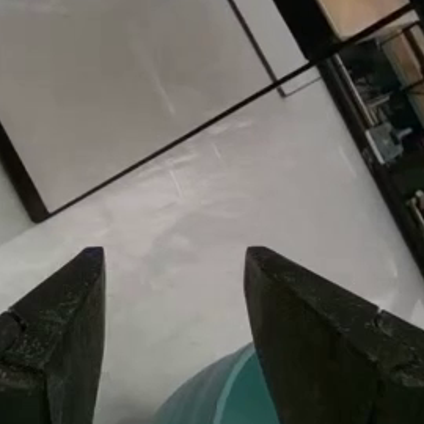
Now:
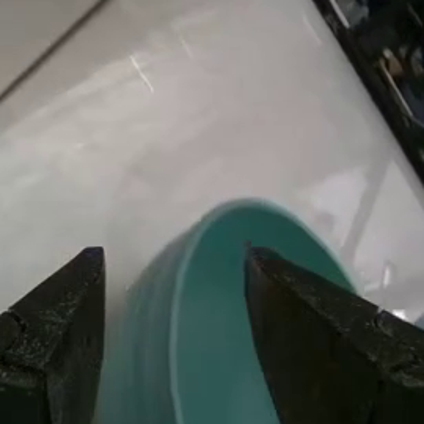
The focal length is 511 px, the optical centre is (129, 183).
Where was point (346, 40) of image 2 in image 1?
[380, 175]
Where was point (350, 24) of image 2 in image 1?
[385, 160]
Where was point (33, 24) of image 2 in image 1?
[98, 136]
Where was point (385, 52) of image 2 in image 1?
[417, 192]
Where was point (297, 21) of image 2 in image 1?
[334, 152]
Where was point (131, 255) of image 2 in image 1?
[163, 370]
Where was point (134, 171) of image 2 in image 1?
[170, 284]
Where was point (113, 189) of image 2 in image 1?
[150, 299]
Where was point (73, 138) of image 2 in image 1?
[119, 246]
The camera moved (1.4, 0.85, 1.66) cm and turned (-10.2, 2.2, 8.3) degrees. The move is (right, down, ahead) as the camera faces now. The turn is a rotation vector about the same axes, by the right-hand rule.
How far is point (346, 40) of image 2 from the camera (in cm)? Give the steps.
In image 1: (380, 175)
Lens distortion: small
Corrected for the turn = (380, 175) rotated by (10.2, -2.2, -8.3) degrees = (352, 49)
Shift in y = 49 − 40 = 9 px, too small to triangulate
Depth ≈ 66.6 cm
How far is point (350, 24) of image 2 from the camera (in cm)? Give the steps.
In image 1: (385, 160)
Lens distortion: small
Corrected for the turn = (385, 160) rotated by (10.2, -2.2, -8.3) degrees = (356, 32)
Shift in y = 32 − 24 = 8 px, too small to triangulate
Depth ≈ 67.7 cm
